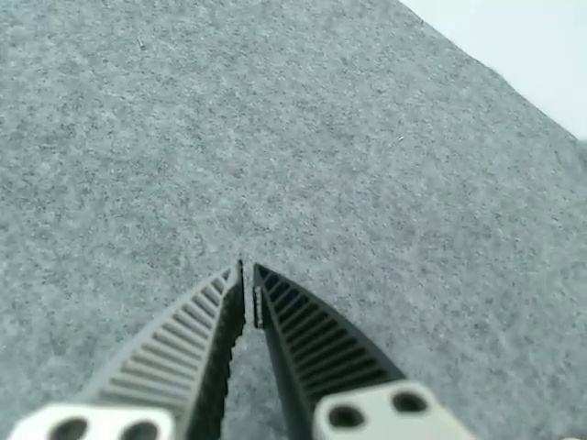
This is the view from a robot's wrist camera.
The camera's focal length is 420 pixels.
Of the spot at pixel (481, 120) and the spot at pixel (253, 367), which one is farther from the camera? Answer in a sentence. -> The spot at pixel (481, 120), it's more distant.
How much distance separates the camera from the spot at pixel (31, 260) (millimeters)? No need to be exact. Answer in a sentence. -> I'd estimate 163 millimeters.
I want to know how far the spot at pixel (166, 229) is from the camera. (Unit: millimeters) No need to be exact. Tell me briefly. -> About 183 millimeters from the camera.
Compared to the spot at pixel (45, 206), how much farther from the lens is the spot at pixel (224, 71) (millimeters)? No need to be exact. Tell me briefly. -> Close to 47 millimeters.
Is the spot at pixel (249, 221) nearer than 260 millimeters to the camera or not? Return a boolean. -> True
